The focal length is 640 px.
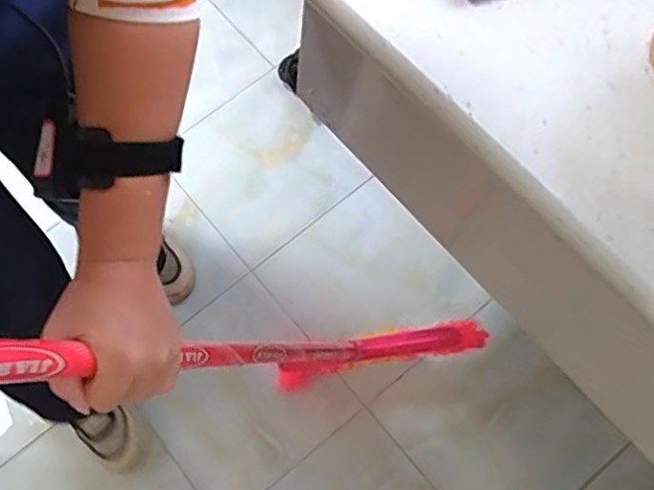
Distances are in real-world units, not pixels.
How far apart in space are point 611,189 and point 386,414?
2.431ft

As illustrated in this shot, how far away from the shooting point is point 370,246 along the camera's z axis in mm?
1132

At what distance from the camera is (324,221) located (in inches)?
45.69

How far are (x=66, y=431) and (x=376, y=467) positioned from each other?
501 millimetres

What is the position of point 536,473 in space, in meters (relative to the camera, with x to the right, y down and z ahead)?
(0.300, 0.337, 0.996)

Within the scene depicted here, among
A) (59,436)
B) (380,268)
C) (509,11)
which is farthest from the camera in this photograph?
(380,268)

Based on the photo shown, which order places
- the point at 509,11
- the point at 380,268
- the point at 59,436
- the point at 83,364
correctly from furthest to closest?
the point at 380,268
the point at 59,436
the point at 509,11
the point at 83,364

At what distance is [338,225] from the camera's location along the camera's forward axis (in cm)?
115.2

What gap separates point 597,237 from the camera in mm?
368

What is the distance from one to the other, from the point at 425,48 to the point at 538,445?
772 millimetres

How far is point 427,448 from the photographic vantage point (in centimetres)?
103.6

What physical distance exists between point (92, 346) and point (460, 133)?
0.250m

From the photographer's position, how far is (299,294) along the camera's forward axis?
1180mm

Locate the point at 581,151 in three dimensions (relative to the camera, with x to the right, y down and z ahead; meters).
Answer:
(0.140, -0.052, 0.385)

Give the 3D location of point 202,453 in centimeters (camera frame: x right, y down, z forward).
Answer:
(-20.5, 33.7, 101.1)

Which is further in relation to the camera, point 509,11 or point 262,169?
point 262,169

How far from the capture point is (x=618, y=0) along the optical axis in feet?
1.366

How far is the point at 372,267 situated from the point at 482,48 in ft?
2.463

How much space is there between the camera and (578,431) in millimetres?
977

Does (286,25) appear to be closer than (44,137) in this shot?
No

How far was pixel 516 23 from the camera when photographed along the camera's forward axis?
403 millimetres

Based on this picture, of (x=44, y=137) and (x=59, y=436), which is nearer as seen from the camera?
(x=44, y=137)

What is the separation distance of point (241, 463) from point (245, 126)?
0.615m
